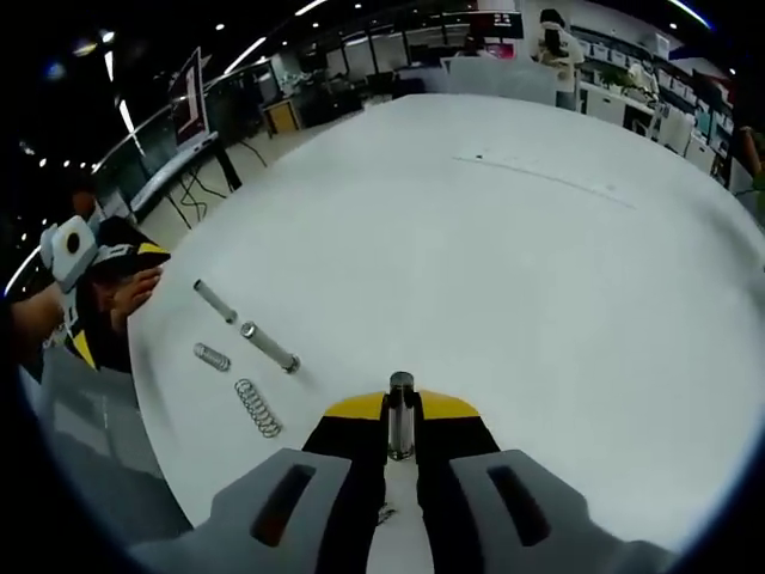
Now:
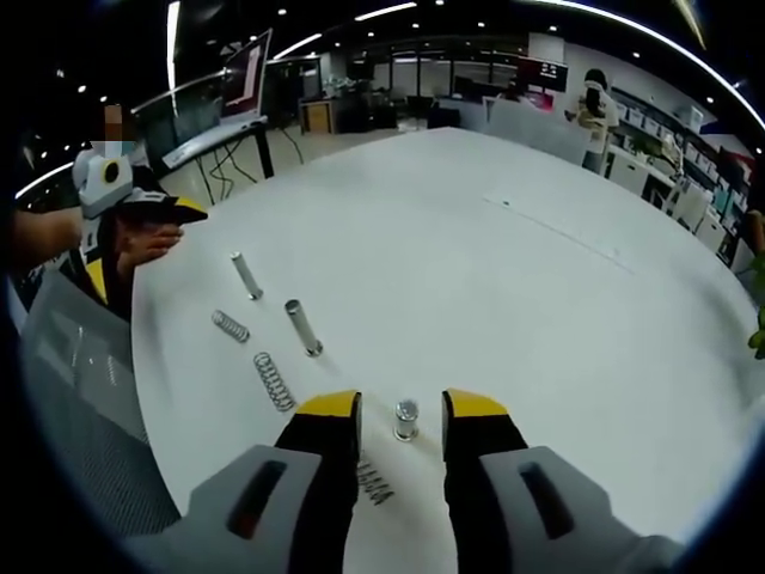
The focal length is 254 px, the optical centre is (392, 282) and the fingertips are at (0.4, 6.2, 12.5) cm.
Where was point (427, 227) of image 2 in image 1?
[397, 201]
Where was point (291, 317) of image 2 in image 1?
[249, 340]
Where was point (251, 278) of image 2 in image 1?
[221, 302]
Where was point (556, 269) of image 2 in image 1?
[548, 217]
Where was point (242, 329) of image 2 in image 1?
[222, 358]
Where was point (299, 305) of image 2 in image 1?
[255, 327]
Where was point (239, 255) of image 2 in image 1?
[199, 283]
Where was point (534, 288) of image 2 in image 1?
[527, 244]
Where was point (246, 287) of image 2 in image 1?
[219, 313]
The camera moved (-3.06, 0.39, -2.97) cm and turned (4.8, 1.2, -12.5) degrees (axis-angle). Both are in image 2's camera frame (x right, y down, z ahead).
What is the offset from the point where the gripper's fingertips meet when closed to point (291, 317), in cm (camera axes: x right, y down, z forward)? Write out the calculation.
In image 1: (249, 340)
Lens distortion: too large to triangulate
Depth: about 16.7 cm
Right of the camera: about -7.1 cm
Down from the camera: about 2.5 cm
From the fingertips = (right, down, depth) - fingertips = (-7.1, 2.5, 16.7) - (0.4, 6.2, 12.5) = (-7.5, -3.7, 4.2) cm
Would closing now pinch that exact spot? no
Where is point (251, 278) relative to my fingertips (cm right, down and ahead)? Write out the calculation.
In image 1: (221, 302)
Lens distortion: too large to triangulate
Depth: about 23.4 cm
Right of the camera: about -14.6 cm
Down from the camera: about -0.5 cm
From the fingertips = (right, down, depth) - fingertips = (-14.6, -0.5, 23.4) - (0.4, 6.2, 12.5) = (-15.0, -6.7, 10.9) cm
Would closing now pinch that exact spot? no
